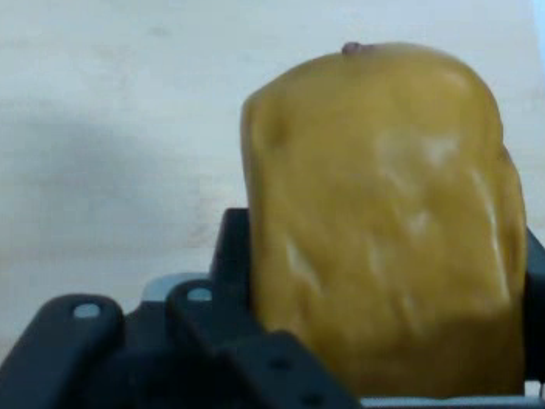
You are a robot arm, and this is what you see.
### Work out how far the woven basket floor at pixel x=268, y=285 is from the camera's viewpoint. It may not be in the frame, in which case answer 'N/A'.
N/A

### From where this photo was taken, how far away is the yellow-orange lumpy fruit at pixel x=386, y=217? It may not be in the frame, in which case answer 'N/A'.
15.6 cm.

### Find the distance between the point at x=308, y=47 and the camera.
34.1 cm.

### What's the depth to the point at x=70, y=213?
30.3 cm.

